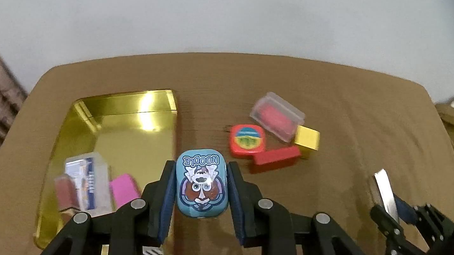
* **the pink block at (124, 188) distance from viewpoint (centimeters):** 21.4
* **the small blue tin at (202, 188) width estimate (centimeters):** 2.7
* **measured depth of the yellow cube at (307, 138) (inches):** 9.3
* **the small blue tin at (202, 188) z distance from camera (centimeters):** 9.8
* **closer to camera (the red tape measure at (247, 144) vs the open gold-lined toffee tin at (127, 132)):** red tape measure
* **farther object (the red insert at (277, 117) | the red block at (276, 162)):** red insert
